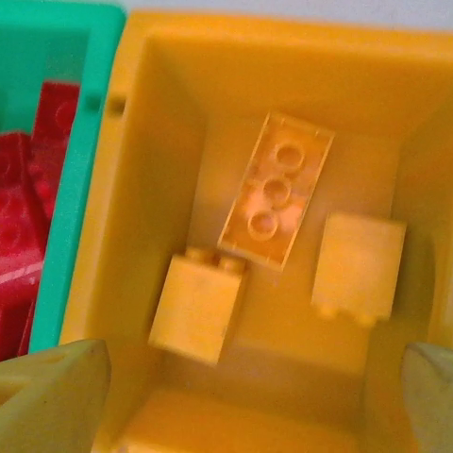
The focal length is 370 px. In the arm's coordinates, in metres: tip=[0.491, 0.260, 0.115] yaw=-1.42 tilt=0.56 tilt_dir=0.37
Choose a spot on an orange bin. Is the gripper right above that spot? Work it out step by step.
Orange bin: pixel (301, 381)
Spot straight below the gripper: (278, 309)
Gap right in the picture ≈ 0.011 m
Gap up in the picture ≈ -0.035 m
Picture right, in the arm's axes = (cos(yaw), sin(yaw)) = (cos(-1.42), sin(-1.42)) = (0.150, -0.989)
Picture up, in the arm's axes = (-sin(yaw), cos(yaw)) = (0.989, 0.150)
Move = gap right · picture right + gap up · picture up = 0.011 · (0.150, -0.989) + (-0.035) · (0.989, 0.150) = (-0.033, -0.016) m
New position = tip + move = (0.491, 0.260) + (-0.033, -0.016) = (0.458, 0.244) m
Length of the move = √((-0.033)² + (-0.016)²) = 0.037 m
Lined up (within 0.02 m)? 0.037 ≥ 0.02, so no
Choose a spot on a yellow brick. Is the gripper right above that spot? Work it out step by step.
Yellow brick: pixel (360, 257)
Spot straight below the gripper: (278, 309)
Gap right in the picture ≈ 0.034 m
Gap up in the picture ≈ 0.026 m
Picture right, in the arm's axes = (cos(yaw), sin(yaw)) = (cos(-1.42), sin(-1.42)) = (0.150, -0.989)
Picture up, in the arm's axes = (-sin(yaw), cos(yaw)) = (0.989, 0.150)
Move = gap right · picture right + gap up · picture up = 0.034 · (0.150, -0.989) + 0.026 · (0.989, 0.150) = (0.031, -0.030) m
New position = tip + move = (0.491, 0.260) + (0.031, -0.030) = (0.522, 0.230) m
Length of the move = √(0.031² + (-0.030)²) = 0.043 m
Lined up (within 0.02 m)? 0.043 ≥ 0.02, so no
